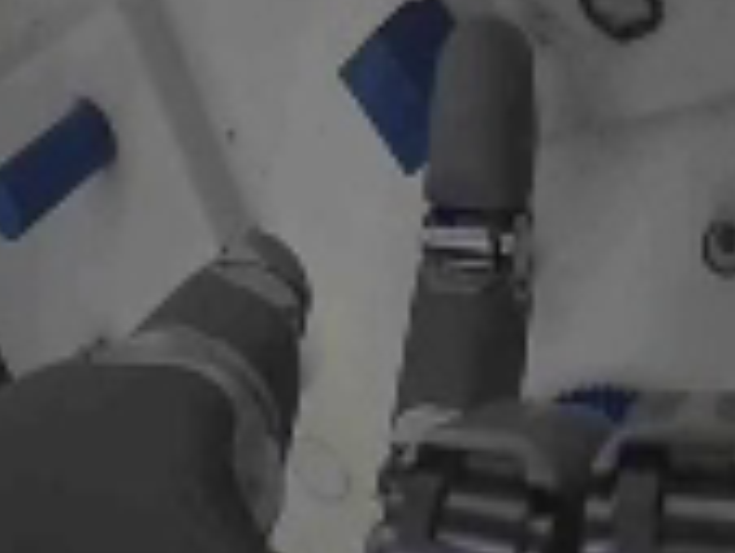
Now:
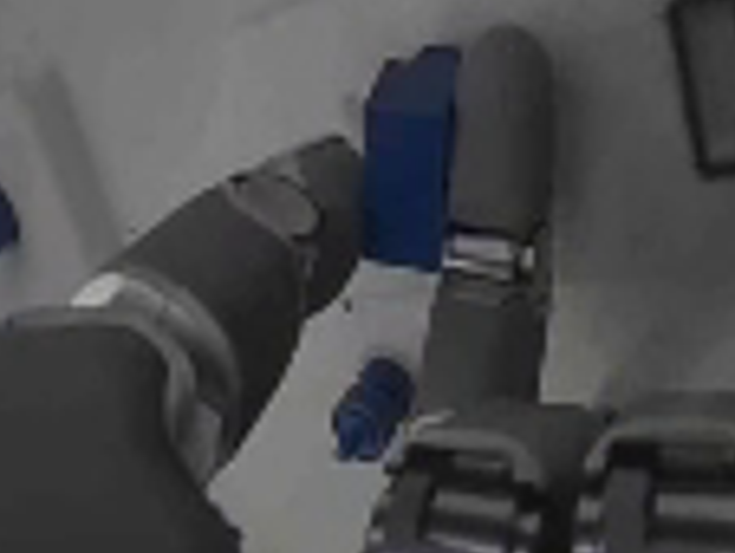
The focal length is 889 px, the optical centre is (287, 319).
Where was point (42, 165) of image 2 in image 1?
[141, 76]
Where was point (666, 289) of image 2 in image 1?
out of view
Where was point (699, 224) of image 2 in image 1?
out of view
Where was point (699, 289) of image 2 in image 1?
out of view
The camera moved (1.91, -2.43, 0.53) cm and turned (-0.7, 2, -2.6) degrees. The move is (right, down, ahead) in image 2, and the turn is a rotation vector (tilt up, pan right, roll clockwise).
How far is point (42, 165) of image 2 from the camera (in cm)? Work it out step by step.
In image 1: (141, 76)
Lens distortion: too large to triangulate
Depth ≈ 22.0 cm
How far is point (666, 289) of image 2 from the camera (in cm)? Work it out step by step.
In image 1: out of view, so can't triangulate
Depth ≈ 14.7 cm
